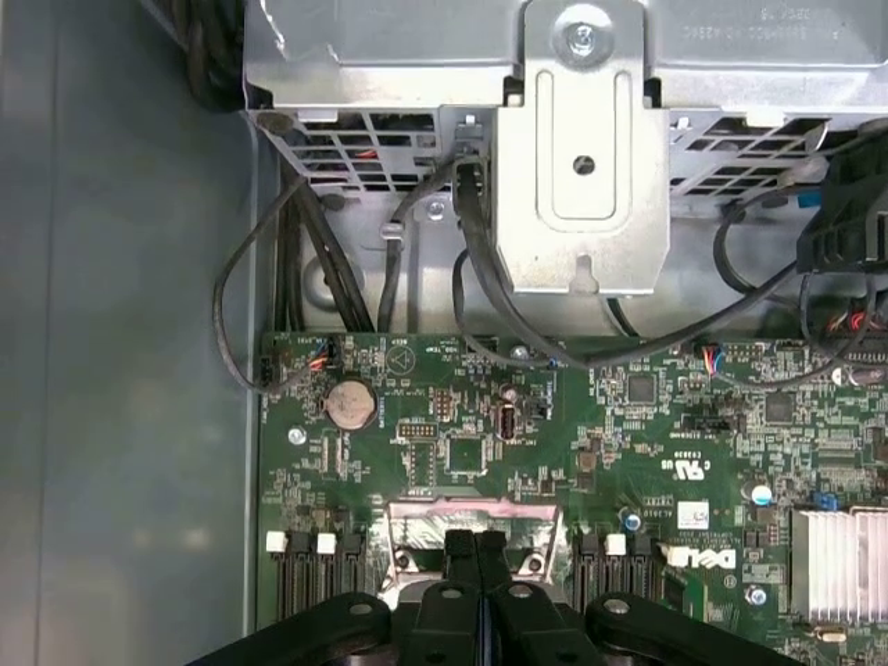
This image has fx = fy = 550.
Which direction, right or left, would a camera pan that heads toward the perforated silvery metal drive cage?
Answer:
right
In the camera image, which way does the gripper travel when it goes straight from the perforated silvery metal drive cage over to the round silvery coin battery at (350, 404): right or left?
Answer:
left
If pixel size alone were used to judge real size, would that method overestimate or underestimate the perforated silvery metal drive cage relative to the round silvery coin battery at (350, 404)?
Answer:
overestimate
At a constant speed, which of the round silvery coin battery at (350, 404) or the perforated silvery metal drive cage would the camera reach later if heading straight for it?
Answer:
the round silvery coin battery
